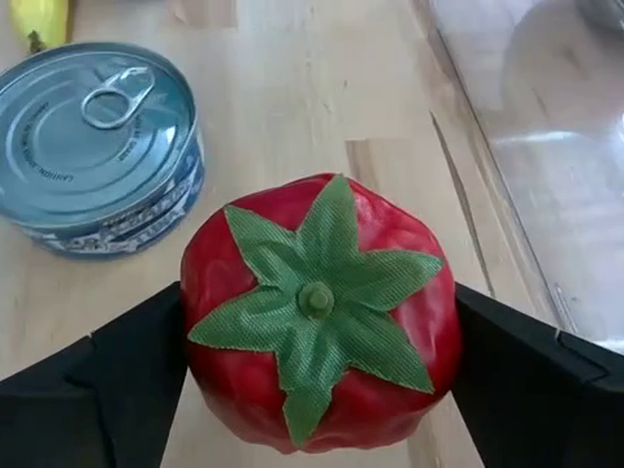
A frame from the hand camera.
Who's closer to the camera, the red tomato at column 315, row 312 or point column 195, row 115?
The red tomato at column 315, row 312 is closest.
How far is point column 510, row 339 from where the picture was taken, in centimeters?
7.7 cm from the camera.
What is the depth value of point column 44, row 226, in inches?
Point column 44, row 226 sits about 5.2 in away.
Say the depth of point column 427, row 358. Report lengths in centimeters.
7.8 cm, roughly.
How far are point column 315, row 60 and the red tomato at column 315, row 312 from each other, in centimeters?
I'd say 17.1 cm.
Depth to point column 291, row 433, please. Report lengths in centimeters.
7.5 cm, roughly.
